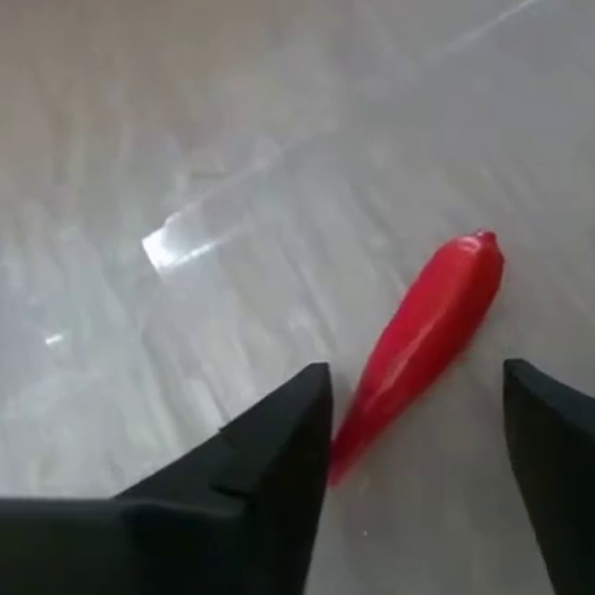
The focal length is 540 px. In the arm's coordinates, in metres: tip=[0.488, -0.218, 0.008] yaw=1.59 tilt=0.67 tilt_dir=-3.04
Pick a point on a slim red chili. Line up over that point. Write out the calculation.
Slim red chili: at (423, 337)
Where the gripper would land: (420, 397)
Gap right in the image ≈ 0.000 m
Gap up in the image ≈ 0.008 m
Image right, in the arm's axes = (cos(yaw), sin(yaw)) = (cos(1.59), sin(1.59)) = (-0.019, 1.000)
Image up, in the arm's axes = (-sin(yaw), cos(yaw)) = (-1.000, -0.019)
Move = gap right × image right + gap up × image up = 0.000 × (-0.019, 1.000) + 0.008 × (-1.000, -0.019) = (-0.008, 0.000) m
Target = tip + move = (0.488, -0.218) + (-0.008, 0.000) = (0.480, -0.218) m
Length of the move = √((-0.008)² + 0.000²) = 0.008 m
Lined up before the move (within 0.02 m)? 0.008 < 0.02, so yes
